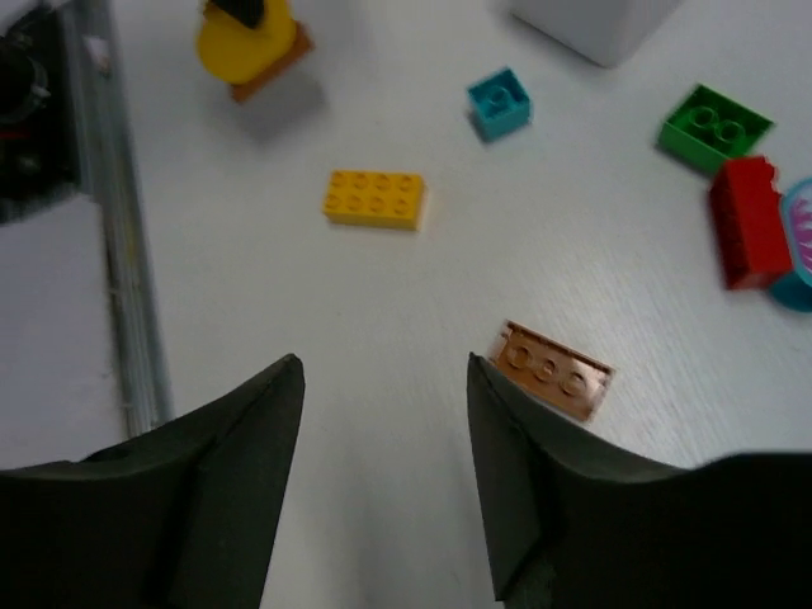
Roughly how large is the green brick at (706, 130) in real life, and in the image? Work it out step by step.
True size ≈ 4.5 cm
Edges: (674, 113), (747, 151)
Apparent size = √((747 - 674)² + (151 - 113)²) = 82 px
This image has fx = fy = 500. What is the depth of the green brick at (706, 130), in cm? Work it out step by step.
Depth = focal length × true size / apparent size = 500 × 4.5 / 82 = 27.4 cm
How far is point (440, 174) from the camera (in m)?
0.34
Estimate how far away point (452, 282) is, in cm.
31.5
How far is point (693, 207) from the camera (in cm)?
28.8
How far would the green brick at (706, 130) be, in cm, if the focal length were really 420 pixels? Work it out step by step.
Depth = focal length × true size / apparent size = 420 × 4.5 / 82 = 23.0 cm
